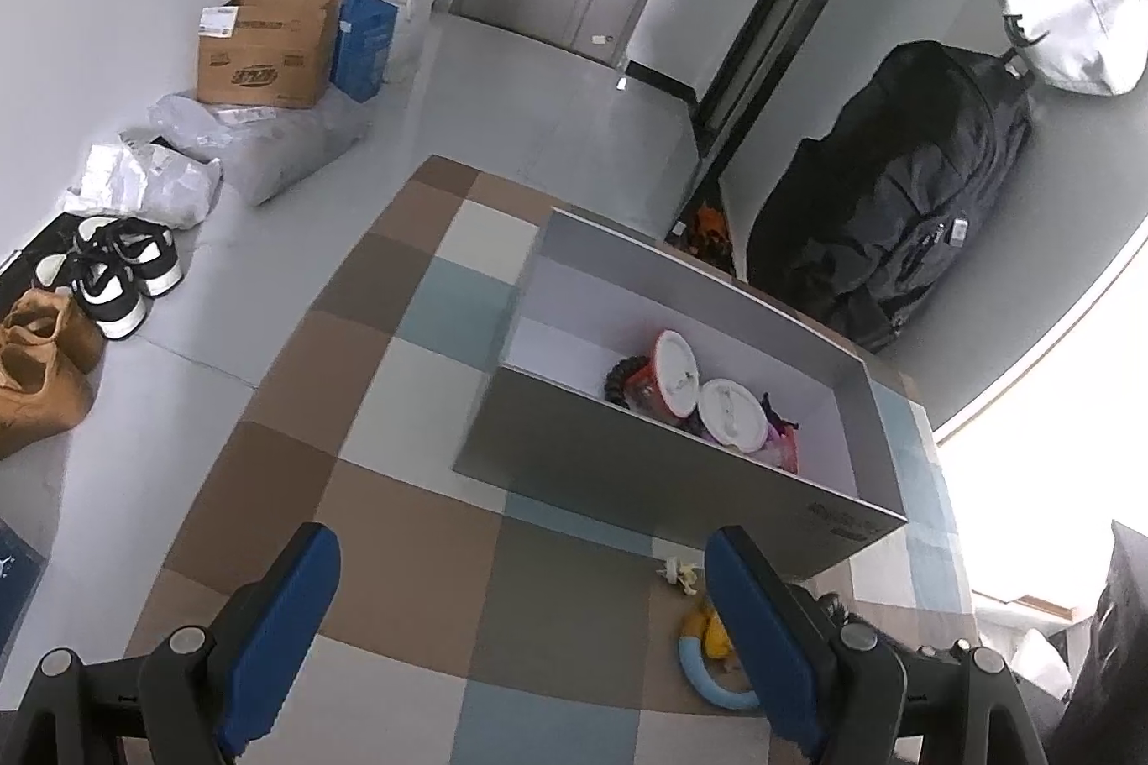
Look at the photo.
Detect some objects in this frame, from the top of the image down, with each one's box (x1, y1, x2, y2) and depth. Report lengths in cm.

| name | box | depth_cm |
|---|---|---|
| black backpack | [747, 41, 1030, 352] | 43.3 |
| clear plastic bag | [149, 86, 370, 207] | 78.5 |
| clear plastic bag | [64, 134, 222, 228] | 64.3 |
| gray open box | [457, 211, 906, 579] | 23.4 |
| black and white sneaker | [75, 217, 183, 298] | 59.9 |
| black and white sneaker | [35, 248, 149, 340] | 54.3 |
| small round container | [625, 330, 700, 423] | 22.5 |
| small round container | [698, 379, 769, 453] | 23.9 |

